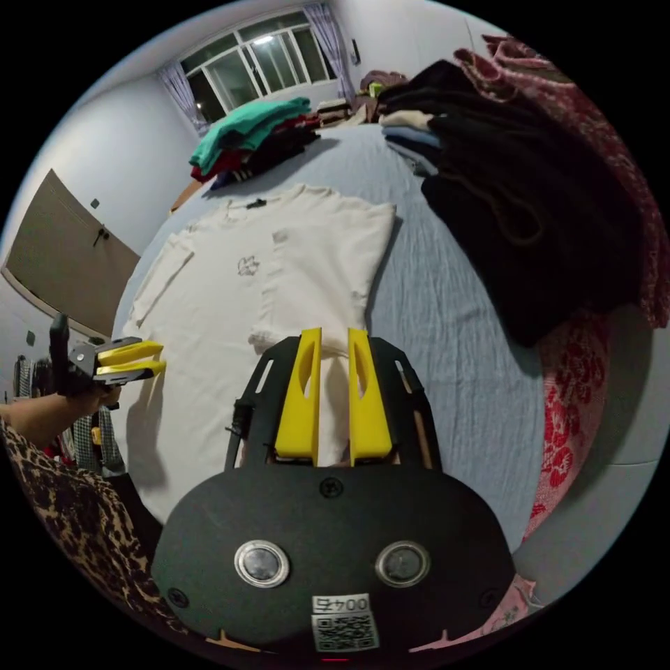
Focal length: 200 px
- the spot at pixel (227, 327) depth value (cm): 25
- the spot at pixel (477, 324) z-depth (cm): 19
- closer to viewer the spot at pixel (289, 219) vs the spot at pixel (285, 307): spot at pixel (285, 307)
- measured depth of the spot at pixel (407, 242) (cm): 24
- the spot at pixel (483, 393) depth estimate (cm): 16
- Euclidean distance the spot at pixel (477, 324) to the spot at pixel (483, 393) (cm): 8
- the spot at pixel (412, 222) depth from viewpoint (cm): 25
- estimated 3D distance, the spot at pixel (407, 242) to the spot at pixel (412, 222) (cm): 5
